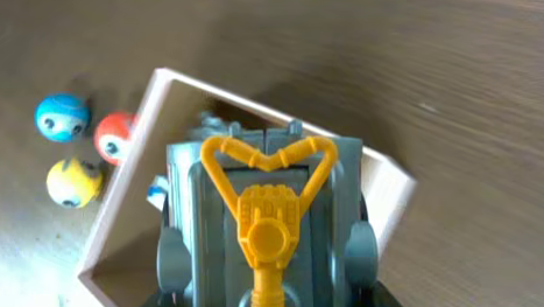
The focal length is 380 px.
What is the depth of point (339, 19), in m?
0.341
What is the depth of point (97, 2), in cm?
54.9
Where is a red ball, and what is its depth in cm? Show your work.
Pixel: (113, 131)
Opposite edges: (107, 160), (119, 113)
Size in pixels = sqrt((119 - 107)^2 + (160 - 113)^2) = 49 px
Actual size: about 5.2 cm
Depth = focal length * actual size / size in pixels = 380 * 5.2 / 49 = 40.3 cm
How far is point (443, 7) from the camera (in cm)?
29.3
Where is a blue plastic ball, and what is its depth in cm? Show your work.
Pixel: (62, 114)
Opposite edges: (43, 135), (79, 99)
Size in pixels = sqrt((79 - 43)^2 + (135 - 99)^2) = 51 px
Actual size: about 6.1 cm
Depth = focal length * actual size / size in pixels = 380 * 6.1 / 51 = 45.5 cm
